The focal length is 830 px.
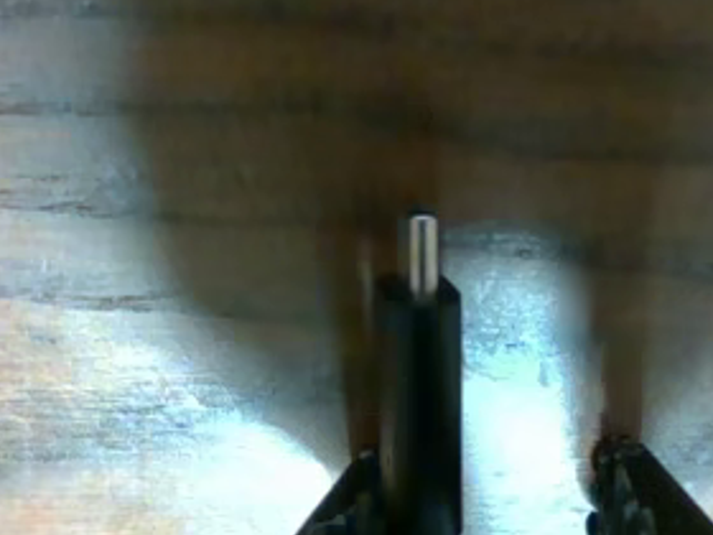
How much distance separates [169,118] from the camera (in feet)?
0.238

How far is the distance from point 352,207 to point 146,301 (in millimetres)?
23

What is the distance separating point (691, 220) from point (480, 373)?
0.026 m

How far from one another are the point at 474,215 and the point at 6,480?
0.205 ft

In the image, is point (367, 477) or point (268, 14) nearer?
point (268, 14)

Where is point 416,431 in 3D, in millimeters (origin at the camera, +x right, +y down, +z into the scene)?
(6, 16, 83)

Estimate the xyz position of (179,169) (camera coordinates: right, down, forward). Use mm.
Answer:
(-15, -9, 75)

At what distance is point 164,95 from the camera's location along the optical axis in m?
0.071

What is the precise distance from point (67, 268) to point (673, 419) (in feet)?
0.205

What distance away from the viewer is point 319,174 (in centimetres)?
7.4

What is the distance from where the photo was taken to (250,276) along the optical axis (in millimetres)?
81

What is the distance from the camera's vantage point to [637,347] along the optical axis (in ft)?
0.263

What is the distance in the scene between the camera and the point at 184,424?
0.092 meters

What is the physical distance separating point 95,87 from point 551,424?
0.055 meters

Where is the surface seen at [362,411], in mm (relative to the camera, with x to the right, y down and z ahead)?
(1, 15, 88)

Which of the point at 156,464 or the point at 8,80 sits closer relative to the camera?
the point at 8,80

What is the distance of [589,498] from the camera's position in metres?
0.092

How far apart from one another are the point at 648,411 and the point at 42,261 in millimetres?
62

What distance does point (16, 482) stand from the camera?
10.0 centimetres

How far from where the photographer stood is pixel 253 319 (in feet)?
0.274

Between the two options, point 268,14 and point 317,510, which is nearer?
point 268,14
